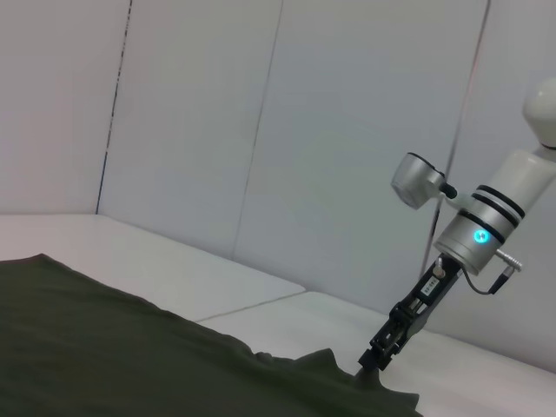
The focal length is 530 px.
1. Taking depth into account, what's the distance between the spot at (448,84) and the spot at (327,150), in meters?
Around 0.232 m
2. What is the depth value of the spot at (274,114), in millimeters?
Around 1023 mm
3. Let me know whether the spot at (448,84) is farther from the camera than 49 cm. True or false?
True
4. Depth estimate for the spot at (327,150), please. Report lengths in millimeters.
Around 973 mm
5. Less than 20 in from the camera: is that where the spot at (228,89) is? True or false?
False
